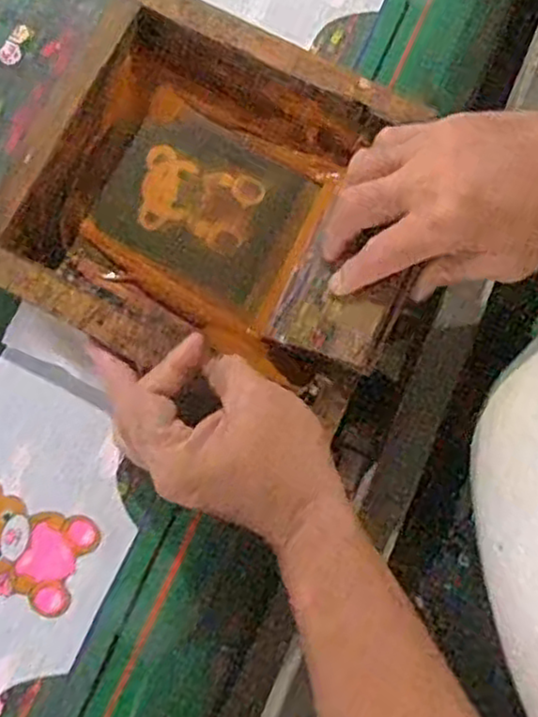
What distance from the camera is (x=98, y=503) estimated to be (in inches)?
18.84

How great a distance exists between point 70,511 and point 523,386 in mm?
292

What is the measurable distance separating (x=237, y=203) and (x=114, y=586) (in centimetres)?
26.2

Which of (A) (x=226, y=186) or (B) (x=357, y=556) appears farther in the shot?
(A) (x=226, y=186)

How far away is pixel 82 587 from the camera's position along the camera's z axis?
0.477m

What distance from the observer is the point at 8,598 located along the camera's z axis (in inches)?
18.72

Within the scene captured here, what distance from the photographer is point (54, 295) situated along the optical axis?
0.442m

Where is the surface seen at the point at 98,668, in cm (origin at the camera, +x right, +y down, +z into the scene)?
(-10.3, 18.2, 46.6)

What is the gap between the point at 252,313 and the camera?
0.483m

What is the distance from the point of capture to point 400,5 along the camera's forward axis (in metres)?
0.511

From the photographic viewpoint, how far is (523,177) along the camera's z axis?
13.87 inches

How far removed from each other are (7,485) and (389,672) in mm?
258

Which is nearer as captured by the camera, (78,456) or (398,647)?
(398,647)

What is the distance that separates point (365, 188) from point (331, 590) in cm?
21.8

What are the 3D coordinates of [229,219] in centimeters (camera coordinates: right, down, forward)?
(-2.8, -10.1, 49.1)

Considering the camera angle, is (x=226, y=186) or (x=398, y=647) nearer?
(x=398, y=647)

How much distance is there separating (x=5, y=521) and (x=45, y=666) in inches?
3.54

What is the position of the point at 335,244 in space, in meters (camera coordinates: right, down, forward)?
(0.042, -0.073, 0.436)

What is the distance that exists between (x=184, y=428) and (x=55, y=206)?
18.8 cm

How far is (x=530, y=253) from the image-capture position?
1.226ft

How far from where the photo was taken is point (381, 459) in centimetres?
45.1
